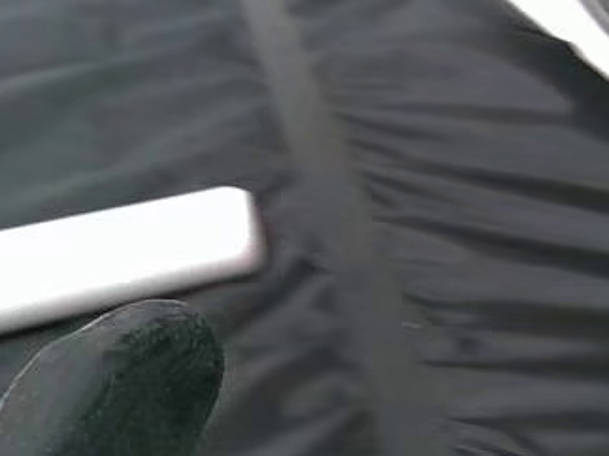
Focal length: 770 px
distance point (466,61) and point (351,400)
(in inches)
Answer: Approx. 8 inches
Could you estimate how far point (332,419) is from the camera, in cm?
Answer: Approx. 18 centimeters
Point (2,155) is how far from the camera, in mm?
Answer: Approx. 321 millimeters
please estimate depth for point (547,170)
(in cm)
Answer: Approx. 26 centimeters
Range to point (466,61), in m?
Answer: Approx. 0.34 meters
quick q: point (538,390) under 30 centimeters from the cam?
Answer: Yes
